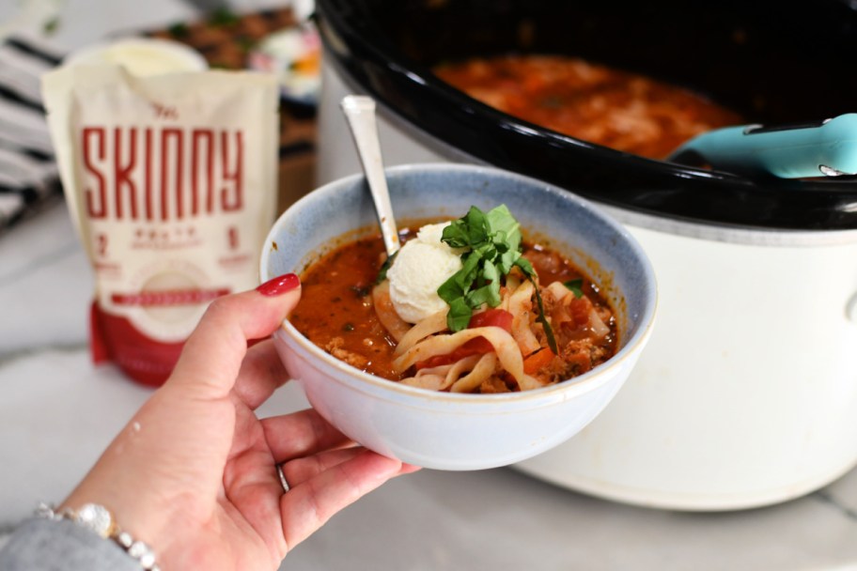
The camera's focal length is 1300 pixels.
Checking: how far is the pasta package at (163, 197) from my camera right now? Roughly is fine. 0.72 meters.
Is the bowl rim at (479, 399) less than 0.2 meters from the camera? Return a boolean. false
